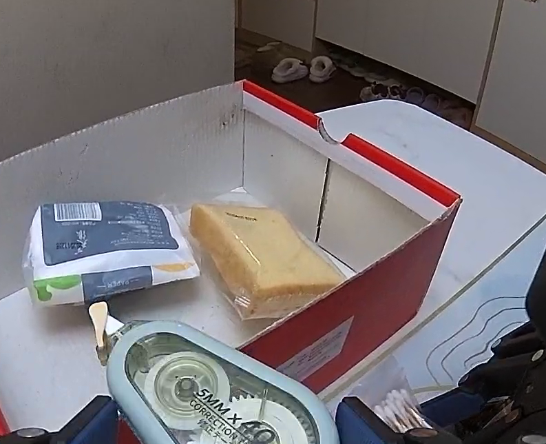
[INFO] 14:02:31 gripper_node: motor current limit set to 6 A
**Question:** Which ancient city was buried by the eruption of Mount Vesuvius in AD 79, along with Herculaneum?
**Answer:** Pompeii was buried by that eruption.

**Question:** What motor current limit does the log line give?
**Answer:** 6 A

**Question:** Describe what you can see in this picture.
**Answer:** A pale blue correction tape dispenser is held in front of an open red cardboard box containing a tissue pack and a wrapped piece of bread, on a white table with shoes on the floor behind.

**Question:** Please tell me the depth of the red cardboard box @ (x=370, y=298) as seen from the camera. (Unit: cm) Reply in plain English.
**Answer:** It's about 27.1 centimeters away.

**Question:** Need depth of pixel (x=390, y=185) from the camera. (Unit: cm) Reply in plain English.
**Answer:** Its depth is about 33.6 centimeters.

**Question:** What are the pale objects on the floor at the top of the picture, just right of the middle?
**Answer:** They are a pair of light-coloured shoes.

